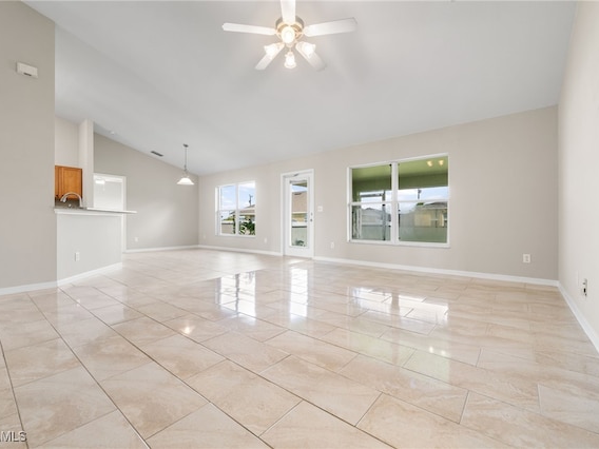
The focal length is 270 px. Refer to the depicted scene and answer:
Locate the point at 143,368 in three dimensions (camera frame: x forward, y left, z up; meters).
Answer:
(1.53, 0.90, -0.83)

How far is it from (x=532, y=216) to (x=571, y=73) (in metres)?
1.79

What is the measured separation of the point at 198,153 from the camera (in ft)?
23.8

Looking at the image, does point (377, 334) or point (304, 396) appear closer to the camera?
point (304, 396)

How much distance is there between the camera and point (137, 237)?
7.73 metres

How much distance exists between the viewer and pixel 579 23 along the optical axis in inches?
96.2

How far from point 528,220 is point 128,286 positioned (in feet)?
18.2

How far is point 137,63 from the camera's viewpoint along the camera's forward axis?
4.13 m

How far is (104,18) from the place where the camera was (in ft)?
11.0

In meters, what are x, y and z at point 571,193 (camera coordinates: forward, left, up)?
(2.82, -2.73, 0.31)

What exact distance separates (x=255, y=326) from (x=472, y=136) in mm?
4274

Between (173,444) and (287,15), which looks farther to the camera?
(287,15)

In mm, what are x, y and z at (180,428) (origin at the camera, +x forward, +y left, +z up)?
(1085, 485, -830)

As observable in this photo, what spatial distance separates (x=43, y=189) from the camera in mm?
3335

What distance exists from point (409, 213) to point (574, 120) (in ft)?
8.27

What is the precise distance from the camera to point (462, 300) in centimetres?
300

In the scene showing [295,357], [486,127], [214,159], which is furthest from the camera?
[214,159]

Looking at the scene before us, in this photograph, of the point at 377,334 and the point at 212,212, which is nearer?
the point at 377,334

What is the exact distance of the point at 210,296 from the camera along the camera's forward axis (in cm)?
308

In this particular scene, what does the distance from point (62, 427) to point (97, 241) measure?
411cm

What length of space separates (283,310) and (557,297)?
309 cm

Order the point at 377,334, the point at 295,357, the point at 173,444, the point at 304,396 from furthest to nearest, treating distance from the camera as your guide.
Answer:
the point at 377,334 → the point at 295,357 → the point at 304,396 → the point at 173,444

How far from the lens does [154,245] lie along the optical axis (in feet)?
26.6
